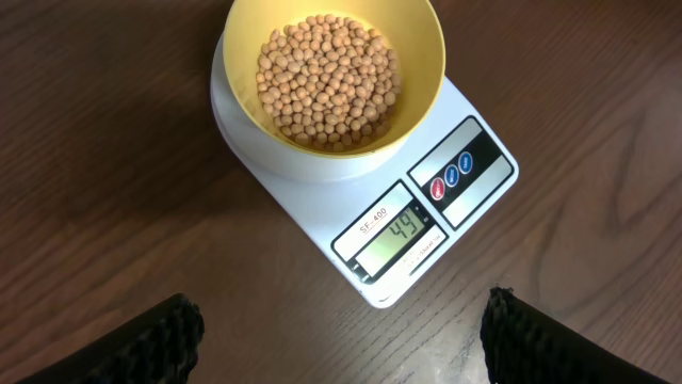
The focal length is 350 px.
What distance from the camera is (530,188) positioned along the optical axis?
27.7 cm

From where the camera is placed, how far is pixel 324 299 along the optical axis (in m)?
0.251

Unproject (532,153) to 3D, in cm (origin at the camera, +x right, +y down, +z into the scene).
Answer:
(15.4, -3.3, 28.1)

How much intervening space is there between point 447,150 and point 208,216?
0.179 m

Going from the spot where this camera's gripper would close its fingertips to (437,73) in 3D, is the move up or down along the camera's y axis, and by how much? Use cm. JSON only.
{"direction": "up", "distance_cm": 10.0}

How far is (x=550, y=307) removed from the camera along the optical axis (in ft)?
0.875

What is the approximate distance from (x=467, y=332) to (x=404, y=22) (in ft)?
0.723

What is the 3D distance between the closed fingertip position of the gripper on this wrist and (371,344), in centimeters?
17.4

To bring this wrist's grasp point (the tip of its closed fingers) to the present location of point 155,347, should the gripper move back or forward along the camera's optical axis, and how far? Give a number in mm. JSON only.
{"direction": "back", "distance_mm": 20}

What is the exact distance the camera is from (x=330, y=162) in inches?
8.47

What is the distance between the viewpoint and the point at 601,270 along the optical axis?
275 millimetres

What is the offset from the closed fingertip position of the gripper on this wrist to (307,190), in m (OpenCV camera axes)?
(-0.024, -0.036, 0.140)

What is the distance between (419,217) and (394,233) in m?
0.021

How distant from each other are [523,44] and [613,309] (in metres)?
0.228

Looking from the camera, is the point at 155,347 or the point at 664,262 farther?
the point at 664,262

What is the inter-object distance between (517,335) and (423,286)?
0.184 meters

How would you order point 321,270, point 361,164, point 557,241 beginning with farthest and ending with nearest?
1. point 557,241
2. point 321,270
3. point 361,164

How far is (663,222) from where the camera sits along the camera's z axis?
0.285 m

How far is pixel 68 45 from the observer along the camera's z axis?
0.255 m

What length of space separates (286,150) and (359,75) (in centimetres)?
6.8

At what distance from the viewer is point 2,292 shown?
0.231 metres

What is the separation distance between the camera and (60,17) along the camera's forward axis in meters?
0.257

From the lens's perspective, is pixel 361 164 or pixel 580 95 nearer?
pixel 361 164

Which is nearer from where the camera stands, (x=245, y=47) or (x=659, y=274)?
(x=245, y=47)

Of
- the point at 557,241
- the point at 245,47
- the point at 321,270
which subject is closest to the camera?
the point at 245,47

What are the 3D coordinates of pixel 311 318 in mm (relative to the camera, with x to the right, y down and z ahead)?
(-23, 90, 248)

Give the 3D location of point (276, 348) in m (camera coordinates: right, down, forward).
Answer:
(-0.047, 0.109, 0.244)
